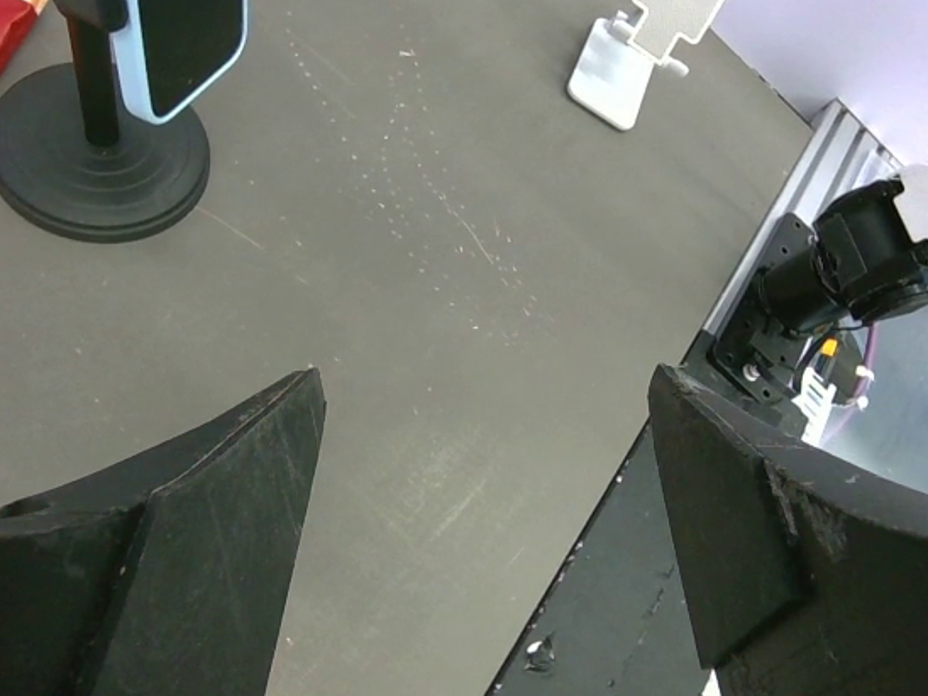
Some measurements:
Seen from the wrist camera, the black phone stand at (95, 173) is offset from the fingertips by 211 mm to the left.
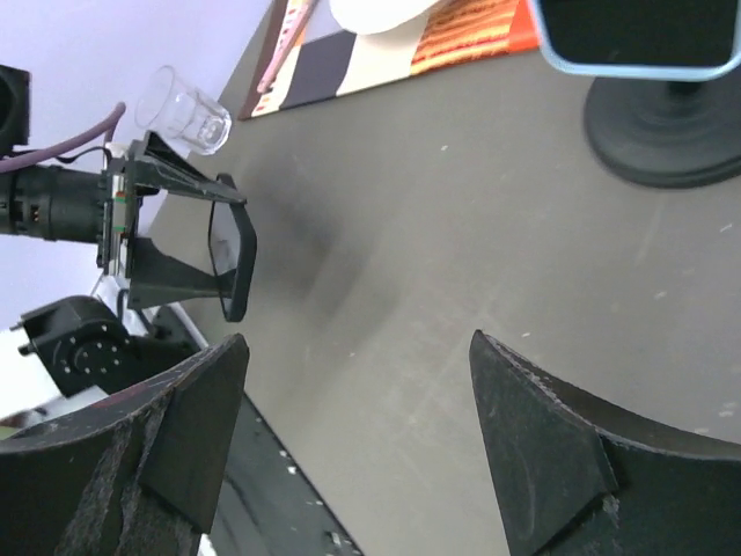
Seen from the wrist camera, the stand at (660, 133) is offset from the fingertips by 172 mm to the right.
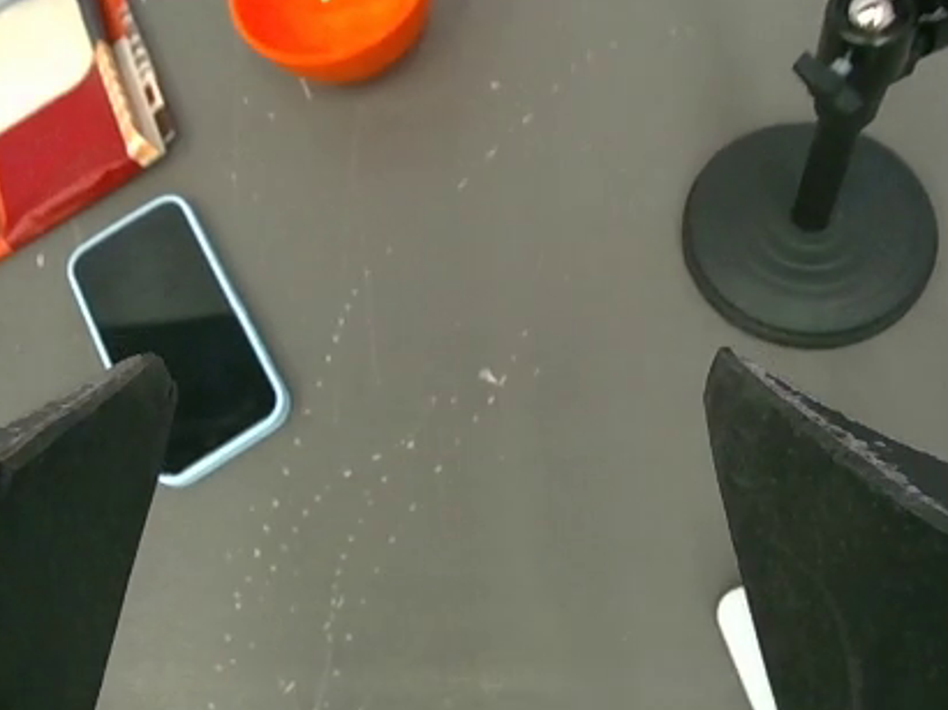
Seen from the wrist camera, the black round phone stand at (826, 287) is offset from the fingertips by 167 mm to the right.
